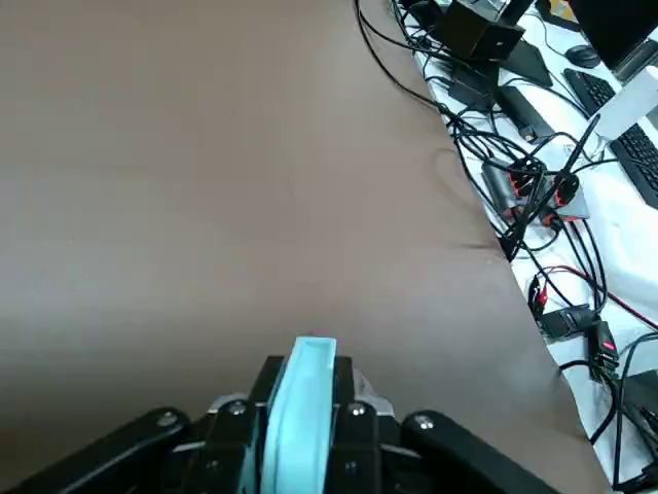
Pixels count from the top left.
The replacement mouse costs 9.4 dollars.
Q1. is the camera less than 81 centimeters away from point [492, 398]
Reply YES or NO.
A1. YES.

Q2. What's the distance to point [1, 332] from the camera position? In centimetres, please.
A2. 29.7 centimeters.

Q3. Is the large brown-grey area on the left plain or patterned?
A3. Plain, with no pattern

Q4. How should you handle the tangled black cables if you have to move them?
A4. Move them slowly and gently, without tugging on the plugs or the devices they connect to.

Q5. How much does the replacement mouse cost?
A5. The replacement mouse costs 9.4 dollars.

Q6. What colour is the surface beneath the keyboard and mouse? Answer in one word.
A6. White

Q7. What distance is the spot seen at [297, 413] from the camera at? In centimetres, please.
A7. 12.0 centimeters.

